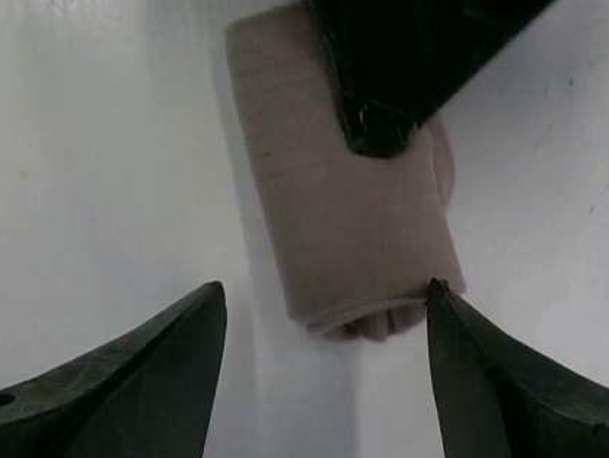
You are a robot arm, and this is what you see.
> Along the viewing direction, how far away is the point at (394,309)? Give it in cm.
About 15.9cm from the camera.
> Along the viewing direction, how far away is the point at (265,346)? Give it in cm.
About 19.4cm from the camera.
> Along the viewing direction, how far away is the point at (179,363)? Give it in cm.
About 11.2cm from the camera.
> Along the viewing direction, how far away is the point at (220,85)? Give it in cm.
About 17.3cm from the camera.
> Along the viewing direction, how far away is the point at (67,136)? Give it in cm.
About 16.9cm from the camera.
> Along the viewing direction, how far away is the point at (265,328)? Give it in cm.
About 19.2cm from the camera.
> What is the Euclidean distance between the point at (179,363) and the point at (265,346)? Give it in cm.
Just about 8.4cm.
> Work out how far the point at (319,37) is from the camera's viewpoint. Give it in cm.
It's about 15.2cm away.
